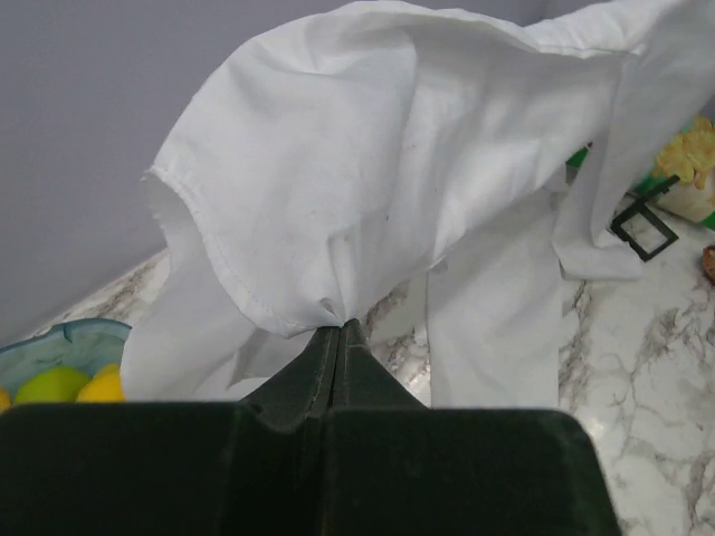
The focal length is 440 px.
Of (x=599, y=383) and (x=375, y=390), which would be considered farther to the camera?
(x=599, y=383)

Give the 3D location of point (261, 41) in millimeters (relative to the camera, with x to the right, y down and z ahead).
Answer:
(-47, -111, 209)

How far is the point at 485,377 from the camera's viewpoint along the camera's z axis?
1.705 feet

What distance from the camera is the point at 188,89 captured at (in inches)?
17.01

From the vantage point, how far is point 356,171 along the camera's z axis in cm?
16.9

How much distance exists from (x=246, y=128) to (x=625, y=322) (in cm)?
56.6

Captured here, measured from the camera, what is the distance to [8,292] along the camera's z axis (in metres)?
0.457

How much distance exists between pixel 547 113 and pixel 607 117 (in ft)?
0.274

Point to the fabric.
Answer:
(402, 168)

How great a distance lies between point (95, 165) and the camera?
0.423m

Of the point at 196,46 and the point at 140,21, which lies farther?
the point at 196,46

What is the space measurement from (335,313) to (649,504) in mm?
525

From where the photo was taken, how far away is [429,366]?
52.3 cm

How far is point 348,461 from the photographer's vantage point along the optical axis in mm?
32

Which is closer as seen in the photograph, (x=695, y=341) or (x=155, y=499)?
(x=155, y=499)

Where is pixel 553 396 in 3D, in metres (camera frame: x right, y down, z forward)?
(0.229, 0.146, 0.515)

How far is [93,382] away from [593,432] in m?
0.542

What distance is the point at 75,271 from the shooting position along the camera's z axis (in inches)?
19.65
